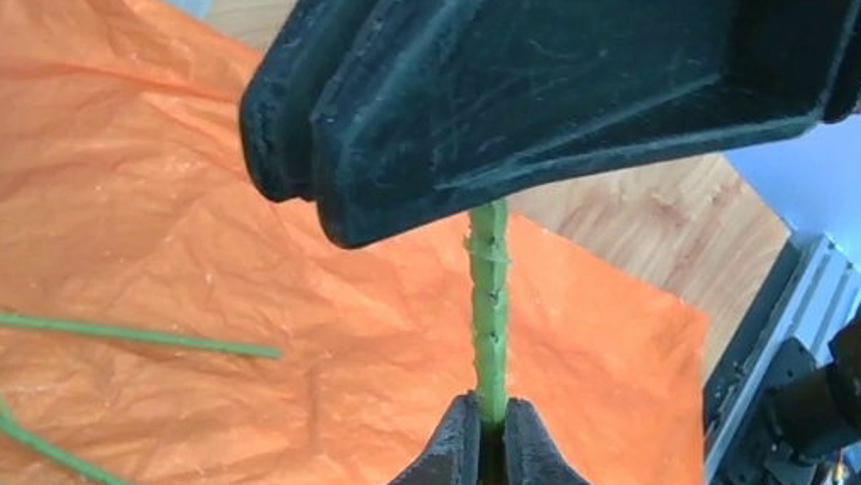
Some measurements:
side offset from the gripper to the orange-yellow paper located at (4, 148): Left: 0.232 metres.
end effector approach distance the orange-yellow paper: 0.197 metres.
